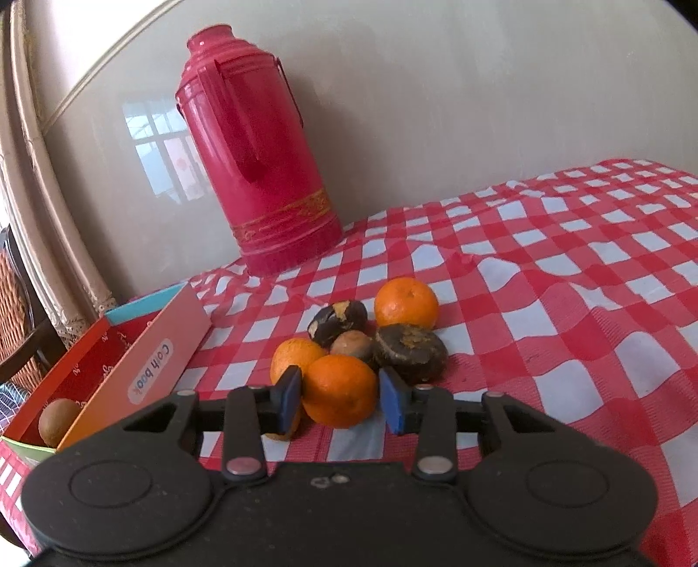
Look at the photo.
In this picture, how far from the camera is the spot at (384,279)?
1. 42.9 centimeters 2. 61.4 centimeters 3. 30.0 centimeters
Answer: 3
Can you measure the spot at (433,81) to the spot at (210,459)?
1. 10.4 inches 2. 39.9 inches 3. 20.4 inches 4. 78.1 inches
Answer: 3
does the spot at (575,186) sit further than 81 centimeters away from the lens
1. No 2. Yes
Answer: 1
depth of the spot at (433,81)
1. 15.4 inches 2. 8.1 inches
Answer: 1
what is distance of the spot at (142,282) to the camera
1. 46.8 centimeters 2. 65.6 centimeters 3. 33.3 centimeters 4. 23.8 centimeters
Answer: 2
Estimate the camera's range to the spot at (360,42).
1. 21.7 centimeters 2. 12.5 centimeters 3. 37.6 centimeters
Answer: 3
